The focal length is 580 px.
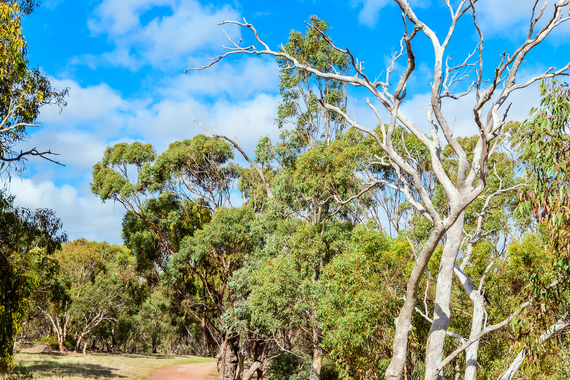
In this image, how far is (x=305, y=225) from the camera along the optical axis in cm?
2161

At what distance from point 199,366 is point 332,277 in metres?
37.9

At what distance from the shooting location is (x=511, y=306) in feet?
55.9

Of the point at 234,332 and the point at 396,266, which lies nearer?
the point at 396,266

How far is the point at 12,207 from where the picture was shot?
16.3 meters

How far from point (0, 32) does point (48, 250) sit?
7514mm

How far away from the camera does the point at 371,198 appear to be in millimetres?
25598

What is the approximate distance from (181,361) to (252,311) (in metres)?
42.1

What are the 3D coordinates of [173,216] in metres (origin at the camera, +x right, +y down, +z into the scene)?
(-5.56, 1.37, 29.53)

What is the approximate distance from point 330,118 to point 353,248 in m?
15.1

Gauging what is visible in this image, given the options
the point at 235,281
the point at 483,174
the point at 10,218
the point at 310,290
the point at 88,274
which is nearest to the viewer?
the point at 483,174

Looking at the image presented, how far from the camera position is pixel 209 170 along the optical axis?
103ft

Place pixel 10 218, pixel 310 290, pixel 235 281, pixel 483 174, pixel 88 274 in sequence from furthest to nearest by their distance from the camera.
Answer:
pixel 88 274 → pixel 235 281 → pixel 310 290 → pixel 10 218 → pixel 483 174

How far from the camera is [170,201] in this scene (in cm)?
3021

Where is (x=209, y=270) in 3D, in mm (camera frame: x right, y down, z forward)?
(-3721, 4029, 29019)

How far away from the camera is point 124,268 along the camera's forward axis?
109ft

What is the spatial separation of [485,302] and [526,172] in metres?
10.8

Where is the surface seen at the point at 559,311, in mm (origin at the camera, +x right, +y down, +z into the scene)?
(5471, 2427, 11172)

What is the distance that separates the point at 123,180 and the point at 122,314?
104ft

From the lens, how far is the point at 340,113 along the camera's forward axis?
12.8 metres

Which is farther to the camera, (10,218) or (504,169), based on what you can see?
(504,169)

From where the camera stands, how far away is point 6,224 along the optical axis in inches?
634

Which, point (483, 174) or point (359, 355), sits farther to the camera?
point (359, 355)
